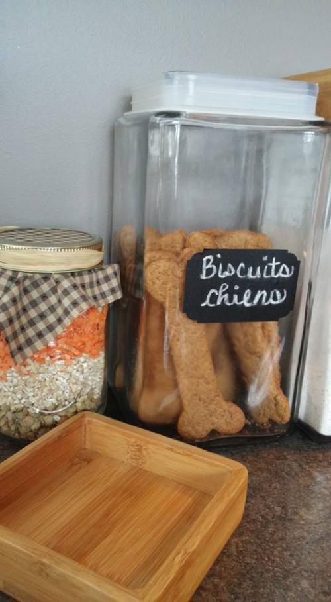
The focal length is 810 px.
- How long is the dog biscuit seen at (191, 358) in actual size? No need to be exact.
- 126 millimetres
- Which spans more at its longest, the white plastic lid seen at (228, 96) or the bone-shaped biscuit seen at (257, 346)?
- the bone-shaped biscuit
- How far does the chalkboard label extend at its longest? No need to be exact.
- 78 millimetres
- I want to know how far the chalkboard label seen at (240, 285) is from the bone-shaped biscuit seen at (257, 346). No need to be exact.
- 54 millimetres
